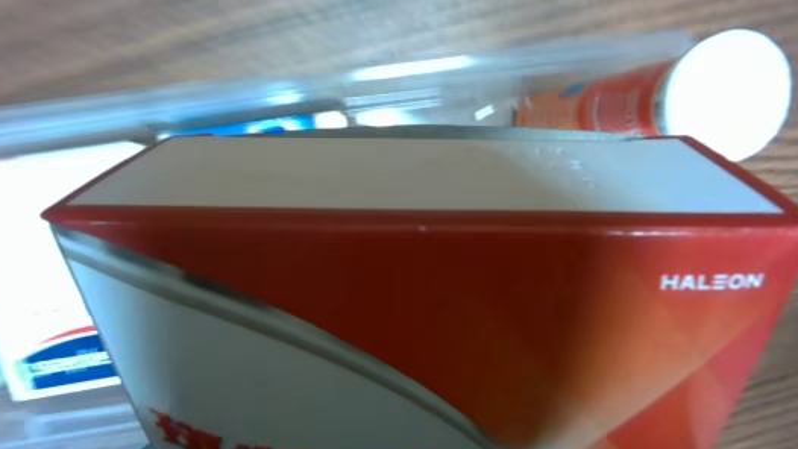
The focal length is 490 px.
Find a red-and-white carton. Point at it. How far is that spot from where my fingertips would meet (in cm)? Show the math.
Where the fingertips would meet: at (409, 424), depth ~ 9.5 cm
Red-and-white carton: at (428, 325), depth ~ 4.9 cm
Forward = object depth - fingertip depth = 4.9 - 9.5 = -4.6 cm
Right of the fingertips ~ 0.2 cm
Down from the fingertips ~ -2.6 cm
Distance = sqrt(forward**2 + right**2 + down**2) = sqrt((-4.6)**2 + 0.2**2 + (-2.6)**2) = 5.3 cm
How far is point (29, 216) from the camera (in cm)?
20.7
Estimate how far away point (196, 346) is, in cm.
5.2
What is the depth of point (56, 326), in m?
0.218
